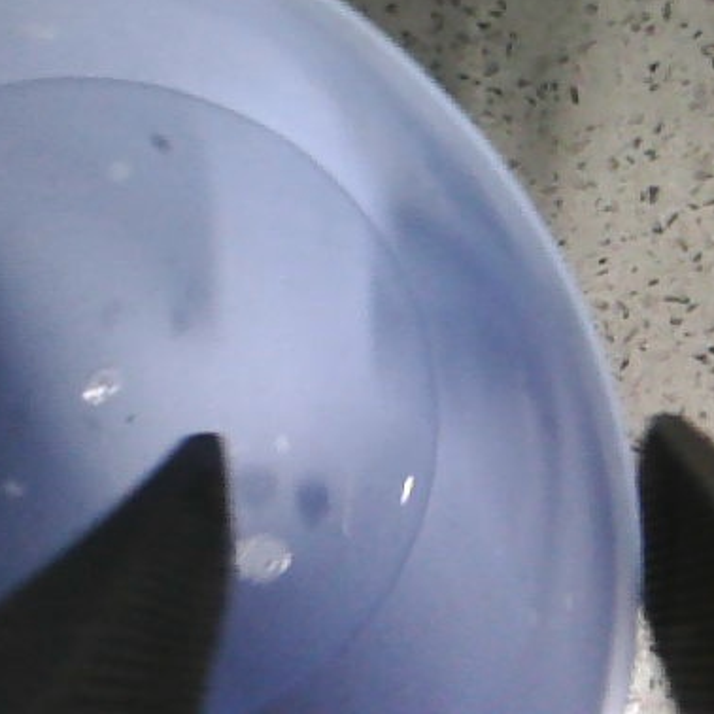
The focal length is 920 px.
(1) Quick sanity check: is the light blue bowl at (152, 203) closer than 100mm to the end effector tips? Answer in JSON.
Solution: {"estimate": true}
